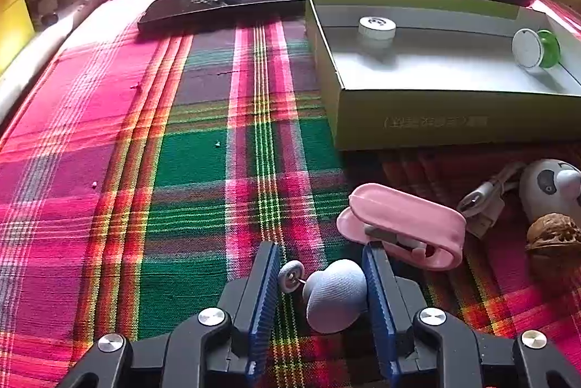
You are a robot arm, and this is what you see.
Q: After exchanging the positions of the dark phone and the panda toy, would the camera see the panda toy as the nearer of the two?
A: no
B: yes
A: A
Q: Which way should I push the pink clip to get it farther from the panda toy: right or left, from the camera's view?
A: left
B: right
A: A
Q: Would the panda toy lead if the dark phone and the panda toy got reeled in toward the camera together?
A: yes
B: no
A: A
Q: Suppose a robot must pull the pink clip, not push it, so it ends up further off-centre in the image. Which side of the pink clip should the gripper hold, right or left?
A: right
B: left
A: A
Q: In the picture, if the white disc slid a little to the right, would the sideways gap between the white disc and the panda toy widen?
A: yes
B: no
A: B
Q: After turning the picture upside down, would the panda toy end up nearer the bottom edge than the white disc?
A: yes
B: no
A: A
